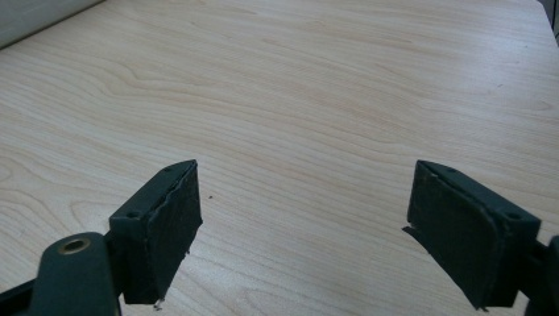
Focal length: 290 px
### Compared with the point at (x=522, y=40), is the point at (x=148, y=292) farther from the camera?
no

### Compared with the point at (x=104, y=40), is the point at (x=496, y=258) farther from the camera?
no

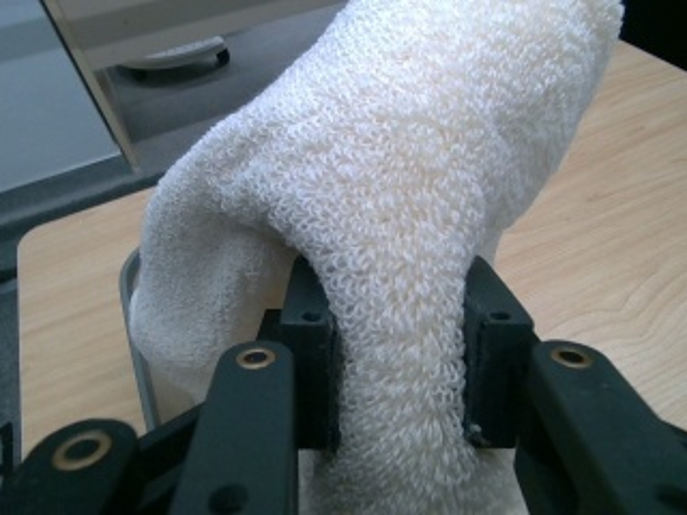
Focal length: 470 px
### Compared with the point at (x=479, y=477), is the point at (x=69, y=389) farther from the camera?
yes

### Compared with the point at (x=406, y=357), is the point at (x=673, y=322) farther from the camera?
yes

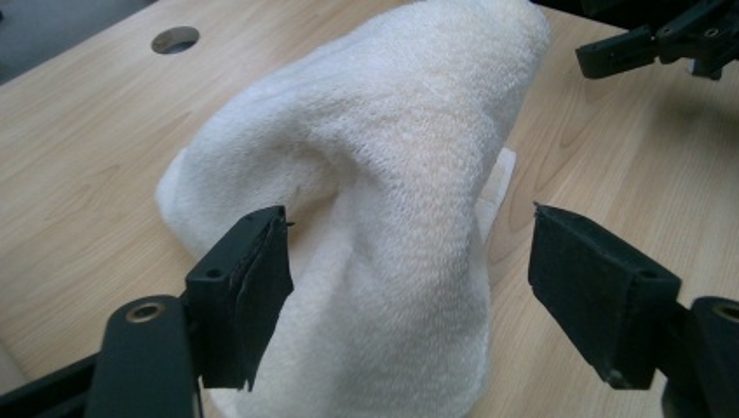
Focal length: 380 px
### Compared with the point at (x=591, y=269), is the point at (x=438, y=143) farther from the camera?
yes

### Compared with the point at (x=485, y=394), is the point at (x=398, y=87) farther from the camera?
no

